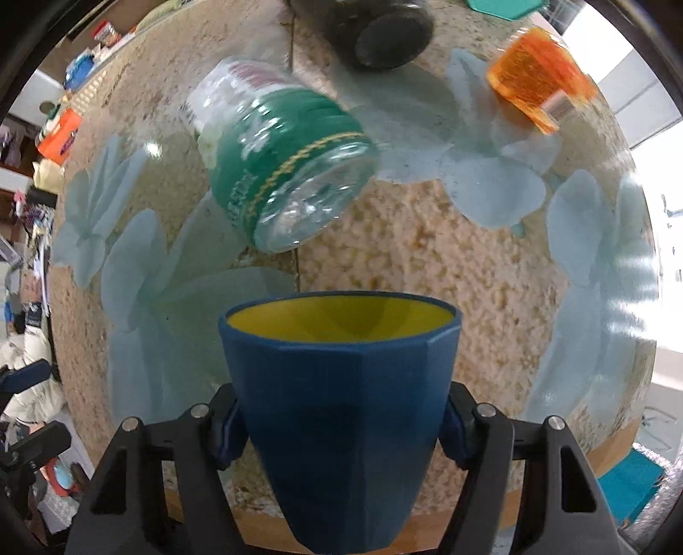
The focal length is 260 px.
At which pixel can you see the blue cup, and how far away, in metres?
(342, 410), 0.055 metres

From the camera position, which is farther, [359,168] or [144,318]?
[144,318]

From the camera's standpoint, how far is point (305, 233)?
0.267 feet

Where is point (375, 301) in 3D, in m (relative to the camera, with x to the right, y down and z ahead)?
(0.012, 0.004, 0.098)

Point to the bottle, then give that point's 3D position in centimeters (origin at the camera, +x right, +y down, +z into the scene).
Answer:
[282, 167], at (-1.5, -3.0, 5.8)

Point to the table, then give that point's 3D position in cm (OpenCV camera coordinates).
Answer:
[470,265], at (5.1, -1.0, 9.8)

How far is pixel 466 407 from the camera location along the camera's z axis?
0.259 ft

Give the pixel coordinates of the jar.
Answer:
(388, 36)

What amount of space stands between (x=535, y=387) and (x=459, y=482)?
6.0cm

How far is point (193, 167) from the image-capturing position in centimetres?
10.9

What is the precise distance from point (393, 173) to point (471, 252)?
0.151 ft

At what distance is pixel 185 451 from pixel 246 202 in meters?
0.073

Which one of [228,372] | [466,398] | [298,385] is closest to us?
[298,385]

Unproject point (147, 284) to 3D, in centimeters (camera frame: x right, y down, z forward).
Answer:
(-10.3, -0.3, 11.0)

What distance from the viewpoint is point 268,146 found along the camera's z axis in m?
0.058

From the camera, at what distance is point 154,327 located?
0.110m

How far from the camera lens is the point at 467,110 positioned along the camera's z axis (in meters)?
0.098

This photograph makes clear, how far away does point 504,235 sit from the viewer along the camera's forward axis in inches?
3.79

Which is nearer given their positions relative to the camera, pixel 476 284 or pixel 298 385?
pixel 298 385

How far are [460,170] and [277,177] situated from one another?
8.2cm

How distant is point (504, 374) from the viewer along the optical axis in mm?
95
